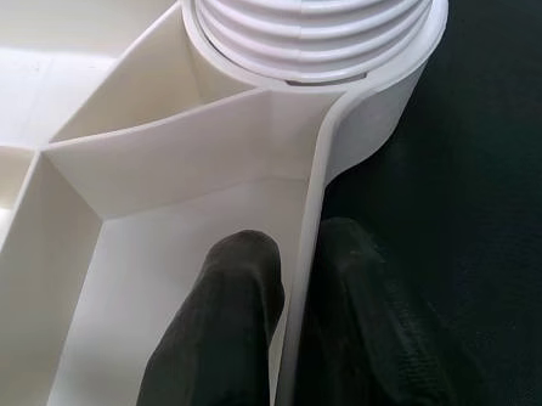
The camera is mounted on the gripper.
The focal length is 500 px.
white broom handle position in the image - no white broom handle in view
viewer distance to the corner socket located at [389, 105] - 4.6 inches
